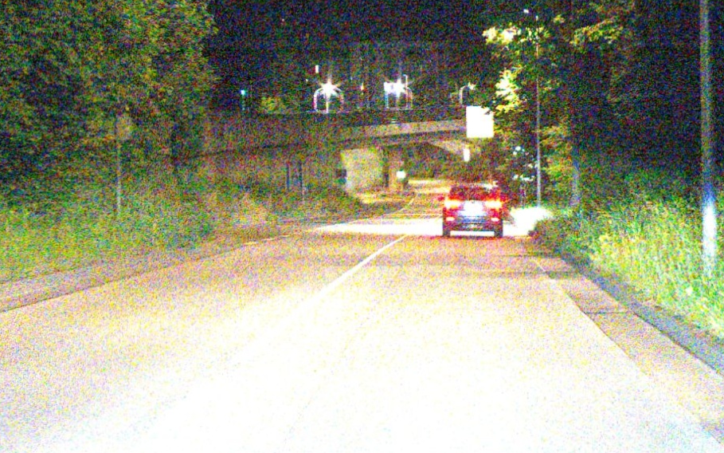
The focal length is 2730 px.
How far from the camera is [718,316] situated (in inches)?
964

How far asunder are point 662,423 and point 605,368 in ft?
15.6

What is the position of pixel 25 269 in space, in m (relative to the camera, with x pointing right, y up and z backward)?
(-4.22, -0.53, -34.34)

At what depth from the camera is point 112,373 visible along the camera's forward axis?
20744 mm

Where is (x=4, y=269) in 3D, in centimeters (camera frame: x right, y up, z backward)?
(-429, -51, -3294)

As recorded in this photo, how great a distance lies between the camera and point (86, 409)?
17650mm

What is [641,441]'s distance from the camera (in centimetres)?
1562

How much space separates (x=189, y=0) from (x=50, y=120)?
11878 millimetres

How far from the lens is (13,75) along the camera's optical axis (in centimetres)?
4351

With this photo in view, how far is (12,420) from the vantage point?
16.9m

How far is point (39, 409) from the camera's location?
17.6 meters

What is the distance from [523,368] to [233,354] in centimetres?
292

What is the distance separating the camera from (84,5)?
44.9 metres

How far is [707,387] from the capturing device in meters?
19.6

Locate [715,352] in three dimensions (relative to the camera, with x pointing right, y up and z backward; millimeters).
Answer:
(2977, -1048, -22900)
